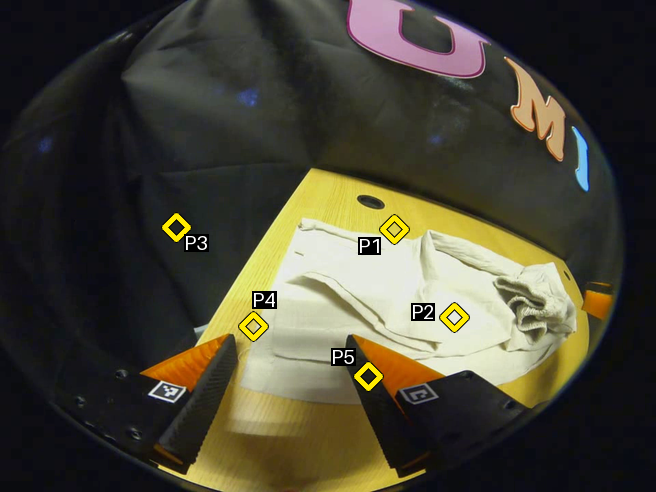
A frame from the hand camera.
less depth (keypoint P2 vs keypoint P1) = keypoint P2
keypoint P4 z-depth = 0.17 metres
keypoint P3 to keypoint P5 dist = 0.54 metres
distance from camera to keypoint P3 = 0.45 metres
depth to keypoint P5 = 0.10 metres
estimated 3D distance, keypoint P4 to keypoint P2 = 0.22 metres
